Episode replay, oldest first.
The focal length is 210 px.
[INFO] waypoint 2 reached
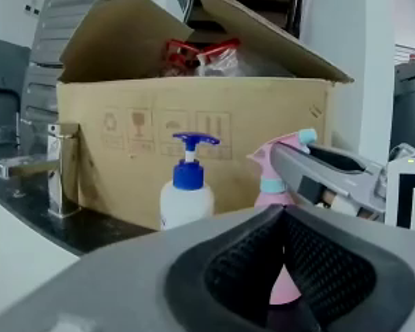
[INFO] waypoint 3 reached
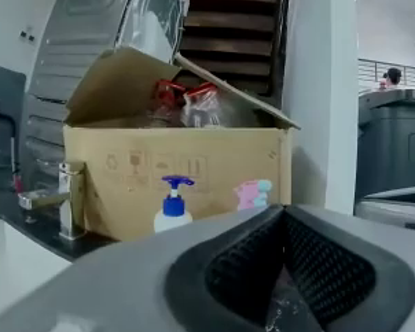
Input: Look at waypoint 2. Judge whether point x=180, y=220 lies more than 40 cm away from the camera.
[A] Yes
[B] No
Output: B
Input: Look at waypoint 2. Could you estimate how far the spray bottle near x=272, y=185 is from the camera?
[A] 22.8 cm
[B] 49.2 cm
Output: A
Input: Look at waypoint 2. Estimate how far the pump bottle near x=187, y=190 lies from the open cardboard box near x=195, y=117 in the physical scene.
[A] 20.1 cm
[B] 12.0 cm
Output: B
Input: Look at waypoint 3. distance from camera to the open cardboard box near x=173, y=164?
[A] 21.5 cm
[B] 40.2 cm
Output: B
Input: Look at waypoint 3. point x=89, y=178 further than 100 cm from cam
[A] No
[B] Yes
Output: A
